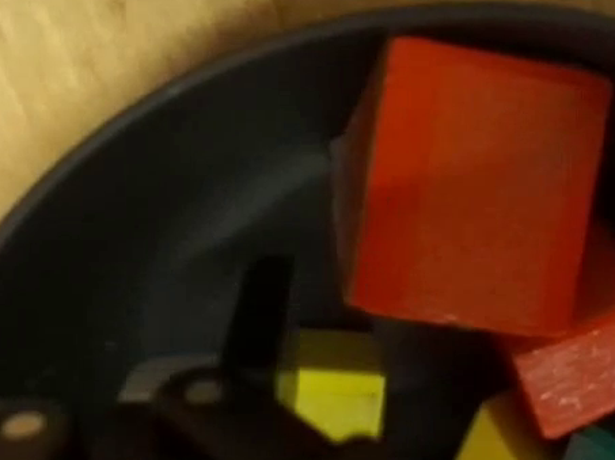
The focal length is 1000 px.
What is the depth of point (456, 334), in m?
0.218
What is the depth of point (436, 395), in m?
0.223
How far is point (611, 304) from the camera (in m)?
0.186
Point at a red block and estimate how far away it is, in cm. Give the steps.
Position in the image: (474, 137)
Edge pixels: (438, 321), (487, 51)
Size in pixels = √((487 - 438)² + (321 - 51)²) = 274 px
Physical size ≈ 4.6 cm
Distance = focal length × physical size / size in pixels = 1000 × 4.6 / 274 = 16.8 cm
